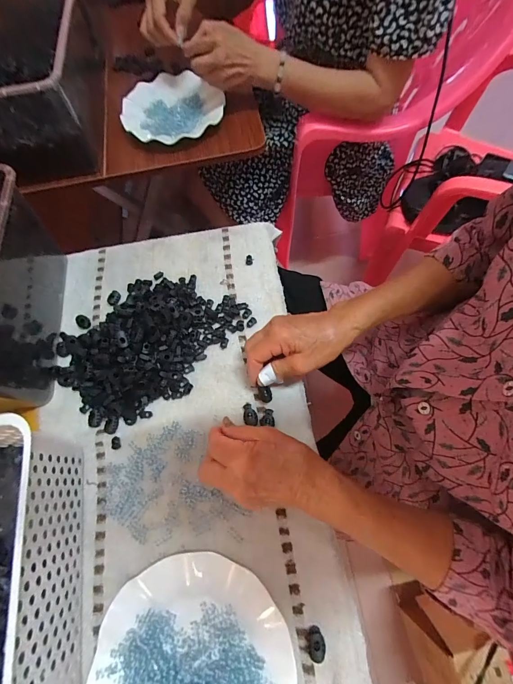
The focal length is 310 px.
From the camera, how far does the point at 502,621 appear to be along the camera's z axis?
0.260 m

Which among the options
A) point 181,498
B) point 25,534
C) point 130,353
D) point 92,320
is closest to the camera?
point 25,534

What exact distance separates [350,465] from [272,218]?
0.608 metres

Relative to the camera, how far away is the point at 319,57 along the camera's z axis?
0.576m

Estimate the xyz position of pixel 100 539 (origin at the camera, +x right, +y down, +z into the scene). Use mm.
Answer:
(-174, 220, 347)

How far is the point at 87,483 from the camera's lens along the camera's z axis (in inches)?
14.51

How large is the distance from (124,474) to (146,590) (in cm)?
11.8

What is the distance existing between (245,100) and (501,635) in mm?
776

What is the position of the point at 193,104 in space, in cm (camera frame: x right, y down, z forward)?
(-11.7, -44.3, 58.1)

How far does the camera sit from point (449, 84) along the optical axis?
58.8 cm

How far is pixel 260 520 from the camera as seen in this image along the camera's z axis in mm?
343

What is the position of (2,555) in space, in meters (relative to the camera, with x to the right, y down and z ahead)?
(-0.249, 0.209, 0.305)

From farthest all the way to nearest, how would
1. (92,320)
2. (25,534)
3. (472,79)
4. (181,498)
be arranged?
(472,79) > (92,320) > (181,498) > (25,534)

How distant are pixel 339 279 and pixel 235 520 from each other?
911 mm

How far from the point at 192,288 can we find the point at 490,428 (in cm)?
39.1

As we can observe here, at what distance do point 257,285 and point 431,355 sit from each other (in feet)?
0.814

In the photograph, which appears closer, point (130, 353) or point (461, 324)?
point (461, 324)

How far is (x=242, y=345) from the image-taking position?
429 mm

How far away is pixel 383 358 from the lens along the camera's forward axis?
16.92 inches

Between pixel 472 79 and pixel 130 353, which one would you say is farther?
pixel 472 79

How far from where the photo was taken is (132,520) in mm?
350

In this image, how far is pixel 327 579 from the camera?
0.319m

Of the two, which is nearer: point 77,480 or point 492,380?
point 492,380
